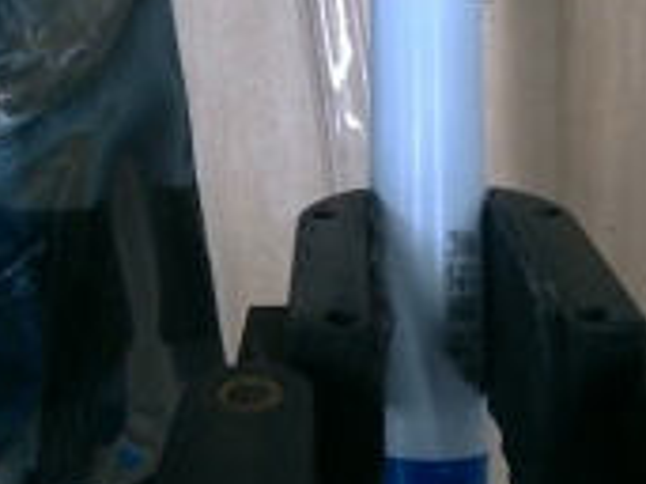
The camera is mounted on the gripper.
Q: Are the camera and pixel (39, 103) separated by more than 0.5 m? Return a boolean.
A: False
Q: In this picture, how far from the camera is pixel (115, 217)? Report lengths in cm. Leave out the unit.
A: 22.5
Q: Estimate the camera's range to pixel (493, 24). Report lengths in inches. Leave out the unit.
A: 6.6
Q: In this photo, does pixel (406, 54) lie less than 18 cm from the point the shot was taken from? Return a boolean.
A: True
